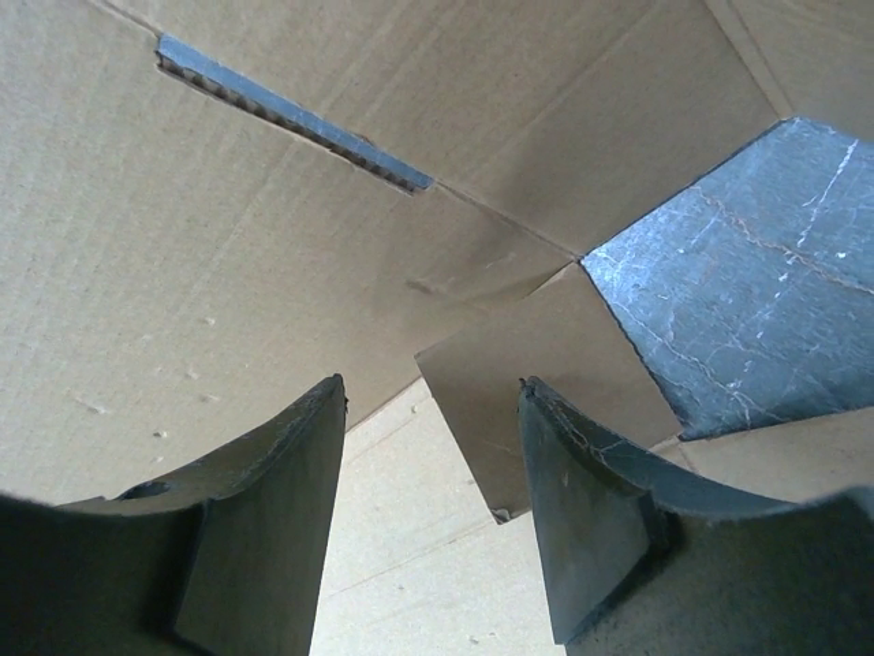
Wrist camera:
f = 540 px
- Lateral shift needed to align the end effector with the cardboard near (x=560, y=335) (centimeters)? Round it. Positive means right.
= 4
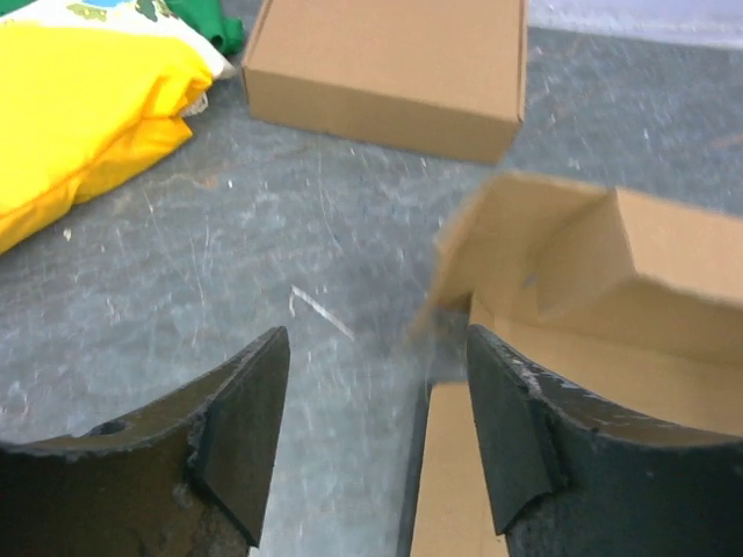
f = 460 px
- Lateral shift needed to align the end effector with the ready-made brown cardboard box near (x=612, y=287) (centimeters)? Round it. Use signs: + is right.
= 12
